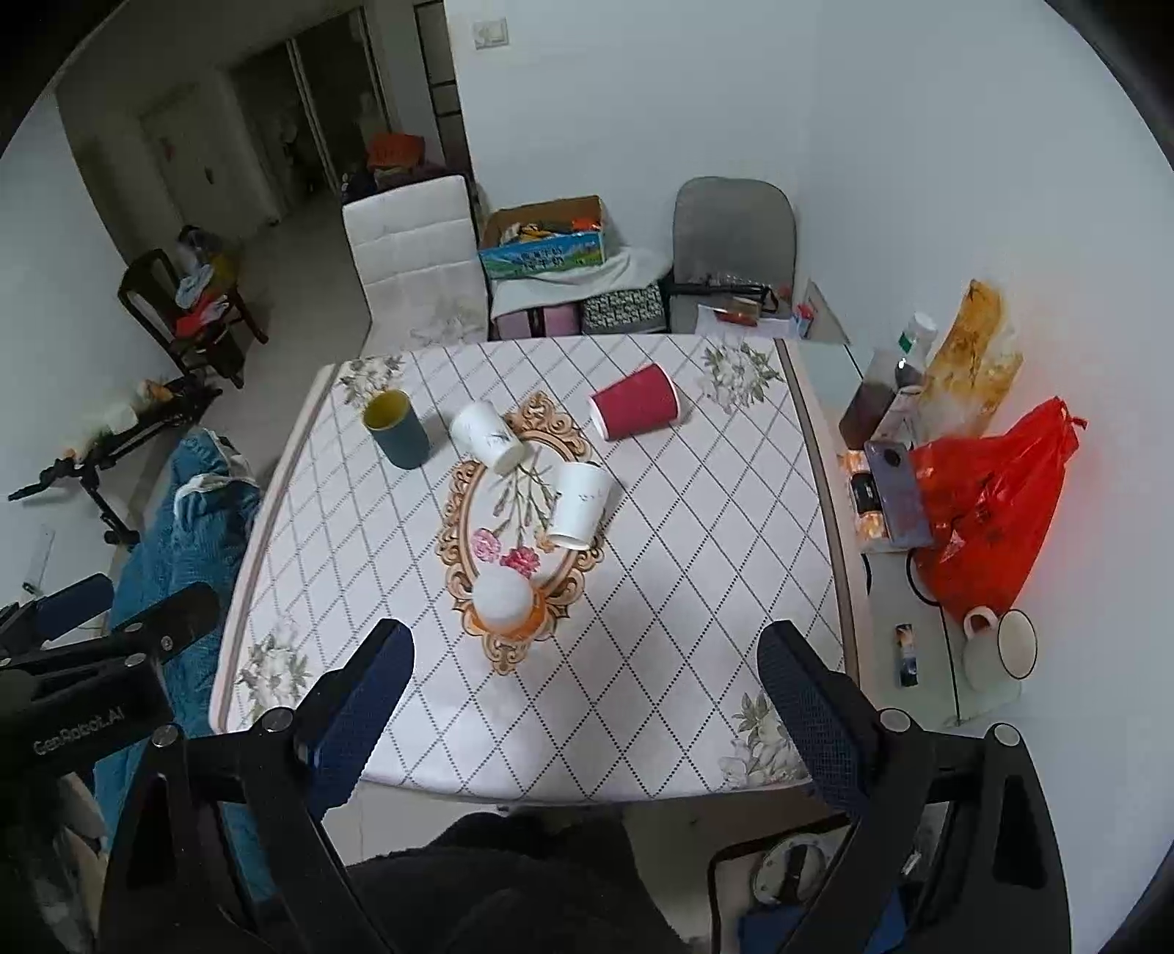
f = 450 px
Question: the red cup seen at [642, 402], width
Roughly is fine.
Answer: 85 mm

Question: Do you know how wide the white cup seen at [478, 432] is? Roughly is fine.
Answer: 69 mm

